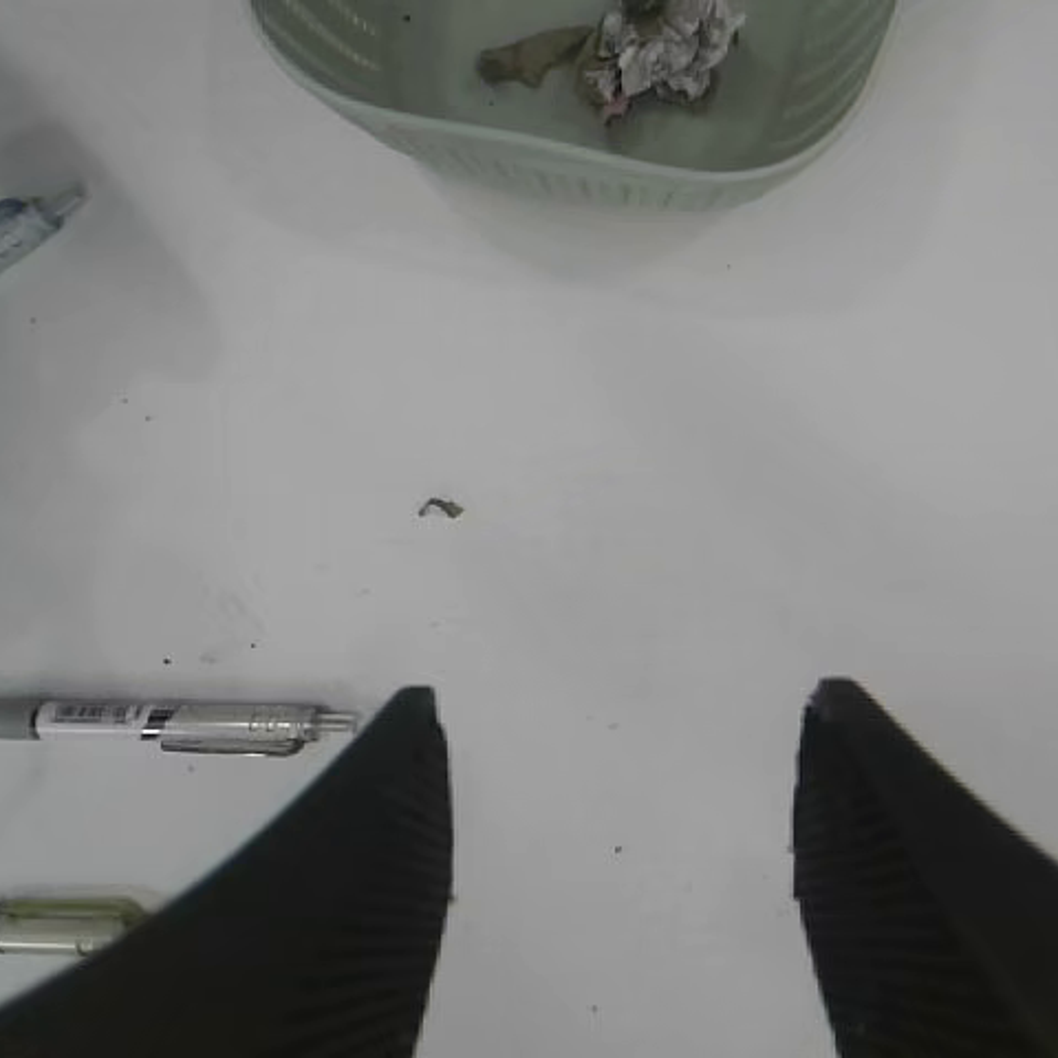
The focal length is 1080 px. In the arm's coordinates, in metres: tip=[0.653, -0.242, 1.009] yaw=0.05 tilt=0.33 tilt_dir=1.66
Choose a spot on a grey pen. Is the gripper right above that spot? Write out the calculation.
Grey pen: pixel (241, 728)
Where the gripper would land: (611, 499)
Offset right in the image ≈ -0.113 m
Offset up in the image ≈ -0.068 m
Image right, in the arm's axes = (cos(yaw), sin(yaw)) = (cos(0.05), sin(0.05)) = (0.999, 0.050)
Image up, in the arm's axes = (-sin(yaw), cos(yaw)) = (-0.050, 0.999)
Move = offset right × image right + offset up × image up = -0.113 × (0.999, 0.050) + (-0.068) × (-0.050, 0.999) = (-0.109, -0.074) m
New position = tip + move = (0.653, -0.242) + (-0.109, -0.074) = (0.544, -0.316) m
Length of the move = √((-0.109)² + (-0.074)²) = 0.132 m
Lined up (within 0.02 m)? 0.132 ≥ 0.02, so no
